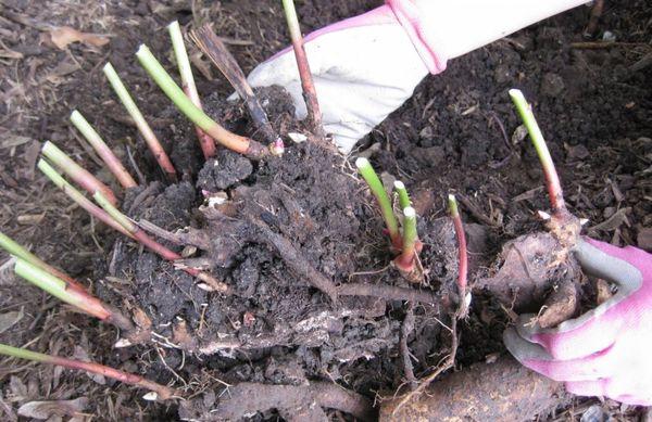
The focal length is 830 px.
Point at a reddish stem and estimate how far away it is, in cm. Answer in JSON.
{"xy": [114, 375], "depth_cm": 59.2}
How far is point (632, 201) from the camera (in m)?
0.74
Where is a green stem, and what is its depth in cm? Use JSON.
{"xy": [540, 150], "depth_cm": 56.0}
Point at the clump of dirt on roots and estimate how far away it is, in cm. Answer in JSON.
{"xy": [277, 263], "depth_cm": 58.4}
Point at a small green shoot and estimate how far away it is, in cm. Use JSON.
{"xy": [140, 122], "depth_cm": 62.4}
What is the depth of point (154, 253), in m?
0.59
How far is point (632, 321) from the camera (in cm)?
60.0
